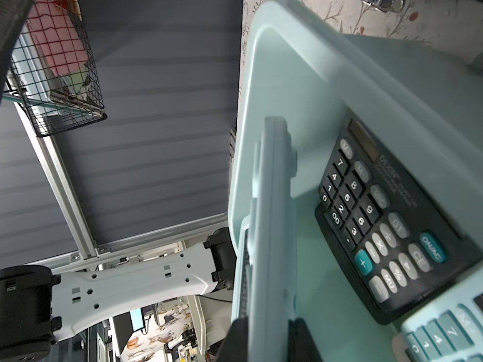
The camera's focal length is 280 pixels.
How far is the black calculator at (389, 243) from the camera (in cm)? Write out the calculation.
Physical span ≈ 11.9 cm
Opposite edges: (324, 172), (436, 293)
Span in pixels = √((436 − 324)² + (293 − 172)²) = 165 px
Depth = focal length × physical span ÷ span in pixels = 280 × 11.9 ÷ 165 = 20.2 cm
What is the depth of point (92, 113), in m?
0.408
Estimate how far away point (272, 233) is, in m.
0.090
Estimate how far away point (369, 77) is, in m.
0.091
